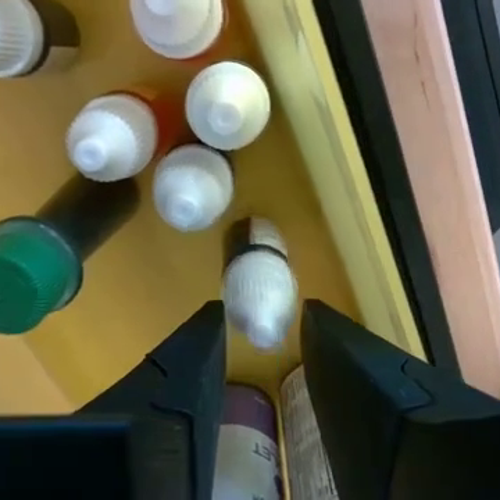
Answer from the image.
How much up-down offset separates the green cap at [11, 284] from the TCP's approach line in the tool frame? (in centimeters)
up 2.4 centimeters

Does the green cap at [11, 284] appear on the left or right relative to the tool tip?
left

Which way and how far, on each of its three axes, should the hand travel to reach the white-tipped bottle at [259, 284]? (in centimeters)
left 0.4 centimeters, up 1.1 centimeters, back 0.1 centimeters

Give the depth of the green cap at [11, 284] relative to the camera. (in centimeters)
approx. 7.5 centimeters

